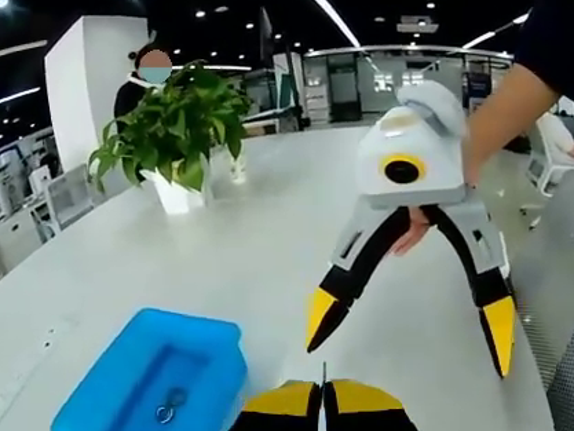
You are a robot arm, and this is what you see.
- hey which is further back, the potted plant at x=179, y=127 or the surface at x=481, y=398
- The potted plant at x=179, y=127 is deeper.
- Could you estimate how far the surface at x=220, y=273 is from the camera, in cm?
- It's 39.6 centimetres away.
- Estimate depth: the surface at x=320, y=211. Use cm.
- About 54.1 centimetres from the camera.
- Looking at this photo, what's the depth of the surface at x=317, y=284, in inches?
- 13.3 inches, roughly.
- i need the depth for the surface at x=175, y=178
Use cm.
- That's 57.1 centimetres.
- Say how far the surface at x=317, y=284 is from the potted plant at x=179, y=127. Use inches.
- About 14.8 inches, straight-line.
